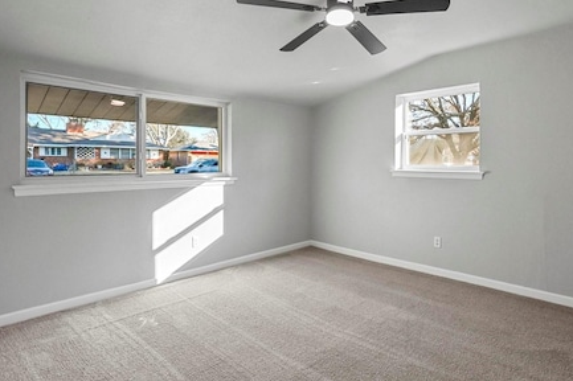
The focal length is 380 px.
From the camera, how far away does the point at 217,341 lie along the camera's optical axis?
2.90 metres

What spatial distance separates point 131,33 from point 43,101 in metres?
1.14

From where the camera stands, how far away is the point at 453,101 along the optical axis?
13.6 ft

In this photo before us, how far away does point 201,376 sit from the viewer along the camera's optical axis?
2.47m

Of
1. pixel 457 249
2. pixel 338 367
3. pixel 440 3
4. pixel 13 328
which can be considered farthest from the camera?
pixel 457 249

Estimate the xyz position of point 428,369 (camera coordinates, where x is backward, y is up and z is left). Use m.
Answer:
(-2.48, -1.13, -0.90)

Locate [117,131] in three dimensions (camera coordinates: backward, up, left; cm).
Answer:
(-389, 60, 168)

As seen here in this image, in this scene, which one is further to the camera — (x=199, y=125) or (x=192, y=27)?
(x=199, y=125)

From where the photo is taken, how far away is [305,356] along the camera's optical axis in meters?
2.68

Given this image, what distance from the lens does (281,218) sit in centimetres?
538

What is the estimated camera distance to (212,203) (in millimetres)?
4567

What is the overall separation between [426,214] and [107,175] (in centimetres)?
341

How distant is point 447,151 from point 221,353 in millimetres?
3131

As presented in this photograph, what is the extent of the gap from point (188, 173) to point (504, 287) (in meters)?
3.54

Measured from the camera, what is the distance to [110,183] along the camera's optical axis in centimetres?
369

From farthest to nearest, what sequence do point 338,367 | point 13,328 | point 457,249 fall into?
point 457,249 → point 13,328 → point 338,367

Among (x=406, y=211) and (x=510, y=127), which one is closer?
(x=510, y=127)

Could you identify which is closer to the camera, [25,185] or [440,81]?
[25,185]

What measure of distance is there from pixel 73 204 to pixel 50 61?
4.07 feet

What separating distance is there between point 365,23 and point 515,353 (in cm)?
271

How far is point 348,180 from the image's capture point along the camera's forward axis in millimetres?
5177

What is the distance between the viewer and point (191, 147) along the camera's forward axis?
14.8 ft

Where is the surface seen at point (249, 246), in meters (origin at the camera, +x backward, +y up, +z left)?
(-5.03, -0.71, 0.46)
